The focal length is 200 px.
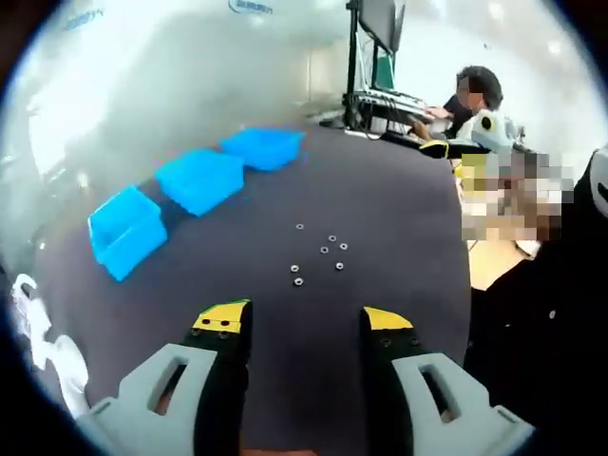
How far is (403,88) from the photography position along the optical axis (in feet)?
7.747

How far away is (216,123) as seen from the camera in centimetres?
55.4

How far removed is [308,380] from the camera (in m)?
0.127

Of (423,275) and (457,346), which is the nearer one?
(457,346)

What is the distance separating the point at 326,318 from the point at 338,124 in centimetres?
69.3

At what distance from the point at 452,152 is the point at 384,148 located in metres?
0.305

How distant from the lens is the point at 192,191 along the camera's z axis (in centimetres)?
25.5

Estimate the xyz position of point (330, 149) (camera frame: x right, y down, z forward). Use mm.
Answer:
(54, -184, 506)

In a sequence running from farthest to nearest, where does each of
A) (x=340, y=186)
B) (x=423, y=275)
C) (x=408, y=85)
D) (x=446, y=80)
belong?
1. (x=408, y=85)
2. (x=446, y=80)
3. (x=340, y=186)
4. (x=423, y=275)

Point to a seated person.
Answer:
(470, 90)

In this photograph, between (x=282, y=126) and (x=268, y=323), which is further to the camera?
(x=282, y=126)

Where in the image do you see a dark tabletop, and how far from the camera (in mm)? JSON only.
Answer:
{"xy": [380, 218], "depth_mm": 290}

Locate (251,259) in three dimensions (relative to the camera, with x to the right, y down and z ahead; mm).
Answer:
(-68, 46, 226)

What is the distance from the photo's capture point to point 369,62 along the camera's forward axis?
1064 millimetres

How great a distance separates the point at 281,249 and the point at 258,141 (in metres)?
0.369

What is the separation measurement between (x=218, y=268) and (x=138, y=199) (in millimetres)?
210

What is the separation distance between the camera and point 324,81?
1.014 m

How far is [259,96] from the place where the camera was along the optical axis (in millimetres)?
667

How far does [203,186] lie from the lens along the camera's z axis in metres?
0.269
